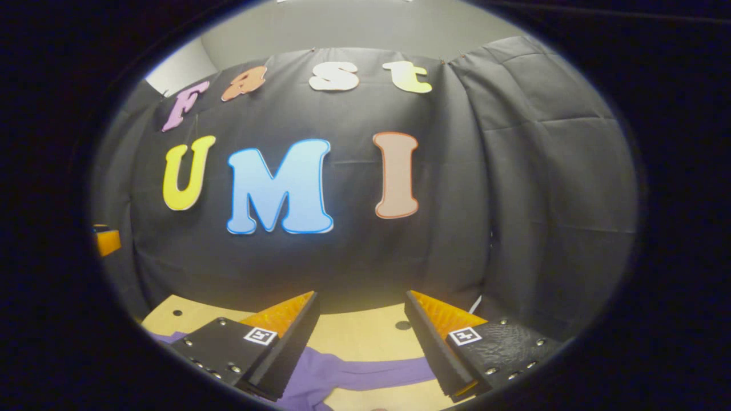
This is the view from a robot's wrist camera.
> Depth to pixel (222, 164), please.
47.5 centimetres
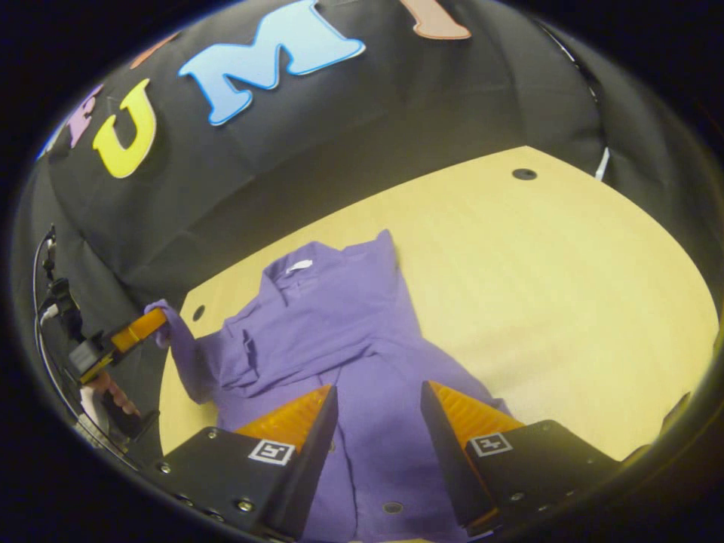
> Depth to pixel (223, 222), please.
55.0 centimetres
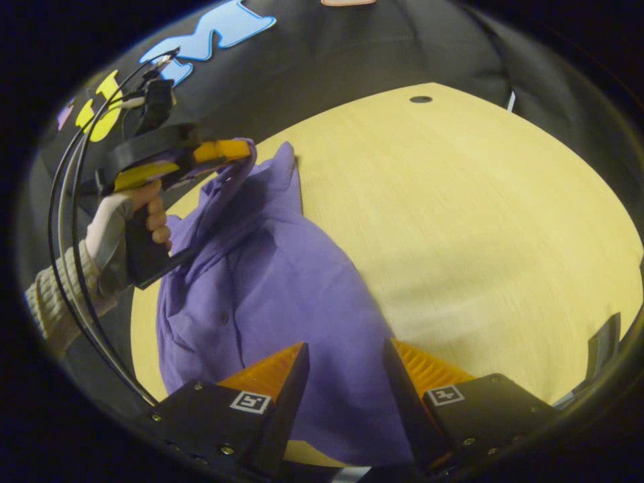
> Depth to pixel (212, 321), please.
23.1 centimetres
